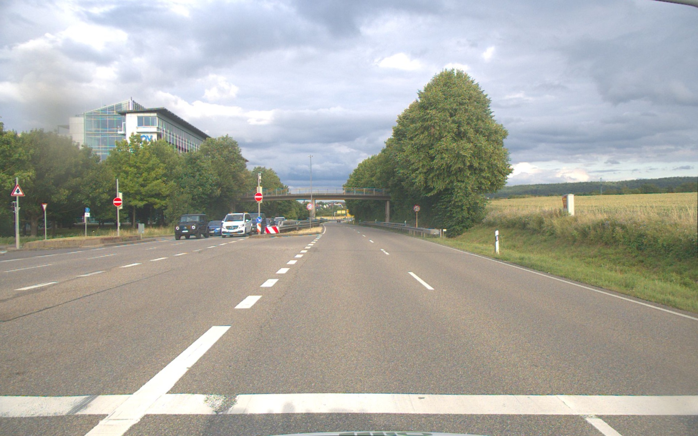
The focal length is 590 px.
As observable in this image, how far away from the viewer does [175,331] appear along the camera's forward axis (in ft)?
25.8

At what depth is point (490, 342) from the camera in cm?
733

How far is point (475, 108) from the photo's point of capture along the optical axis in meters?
49.7

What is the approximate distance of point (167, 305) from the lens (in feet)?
33.2

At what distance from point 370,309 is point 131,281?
22.9ft

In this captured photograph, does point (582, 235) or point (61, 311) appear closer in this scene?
point (61, 311)

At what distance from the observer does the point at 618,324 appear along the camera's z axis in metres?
8.57

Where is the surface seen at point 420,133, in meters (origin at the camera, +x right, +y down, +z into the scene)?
(5.36, -6.31, 48.11)

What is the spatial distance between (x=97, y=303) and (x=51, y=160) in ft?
168

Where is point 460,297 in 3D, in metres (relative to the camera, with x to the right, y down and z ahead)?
(2.05, 1.53, 11.41)

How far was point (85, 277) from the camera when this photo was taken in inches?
611

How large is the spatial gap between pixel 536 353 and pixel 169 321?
511 cm

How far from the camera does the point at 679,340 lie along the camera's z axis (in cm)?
745

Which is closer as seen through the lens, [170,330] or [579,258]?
[170,330]

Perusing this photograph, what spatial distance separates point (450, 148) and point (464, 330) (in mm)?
39068

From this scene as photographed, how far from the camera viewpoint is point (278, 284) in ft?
43.3

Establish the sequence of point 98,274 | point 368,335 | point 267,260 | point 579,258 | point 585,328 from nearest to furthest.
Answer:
point 368,335 → point 585,328 → point 98,274 → point 267,260 → point 579,258

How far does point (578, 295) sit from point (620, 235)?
38.6 feet

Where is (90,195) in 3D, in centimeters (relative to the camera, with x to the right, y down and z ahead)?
(-2570, -174, 5702)

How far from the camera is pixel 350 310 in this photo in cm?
974

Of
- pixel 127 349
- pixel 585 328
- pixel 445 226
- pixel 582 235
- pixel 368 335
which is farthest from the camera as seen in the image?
pixel 445 226

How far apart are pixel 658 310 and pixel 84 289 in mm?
11187
